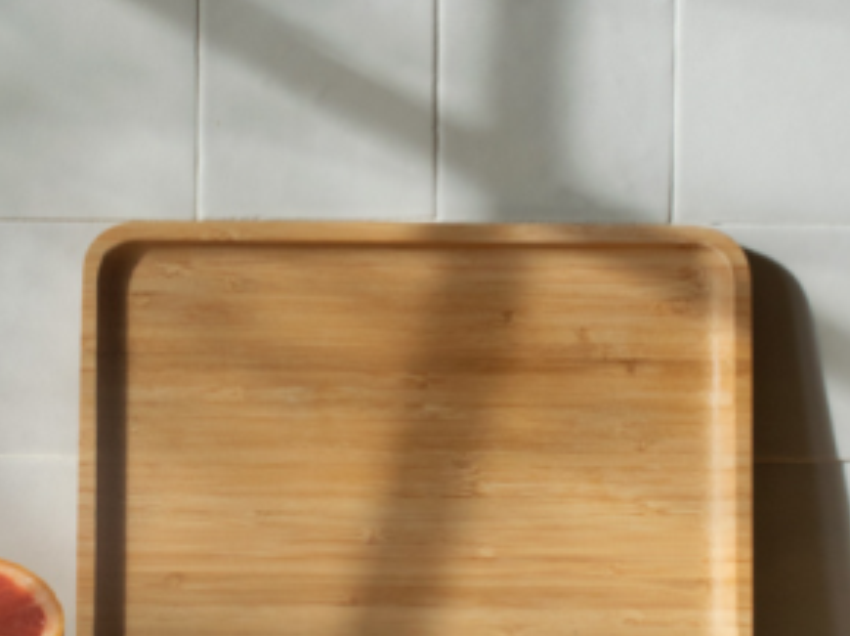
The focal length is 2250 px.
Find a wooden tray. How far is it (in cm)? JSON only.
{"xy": [414, 470], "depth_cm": 95.2}
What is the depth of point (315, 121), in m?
0.966
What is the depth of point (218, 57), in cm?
96.4
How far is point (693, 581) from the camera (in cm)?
95.1
